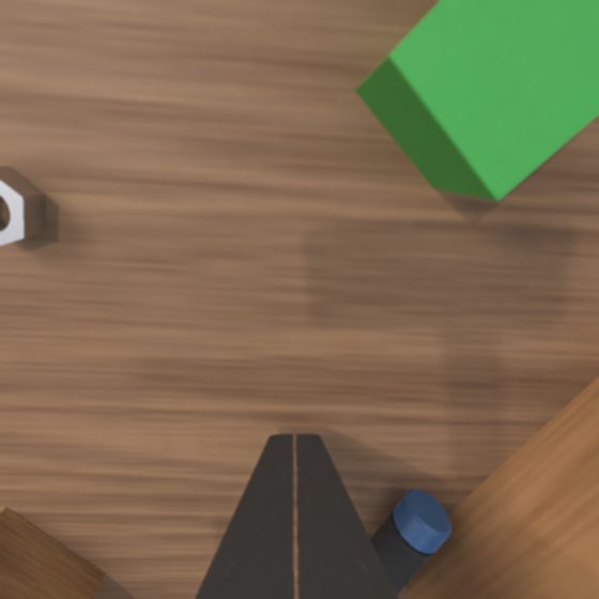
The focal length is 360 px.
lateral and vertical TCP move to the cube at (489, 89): 31 mm to the right; 91 mm up.
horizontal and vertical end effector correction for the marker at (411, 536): 37 mm to the right; 30 mm down.
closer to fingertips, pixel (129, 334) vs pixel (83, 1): Pixel (129, 334).
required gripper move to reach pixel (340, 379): 14 mm to the right; 18 mm up; 6 mm forward.
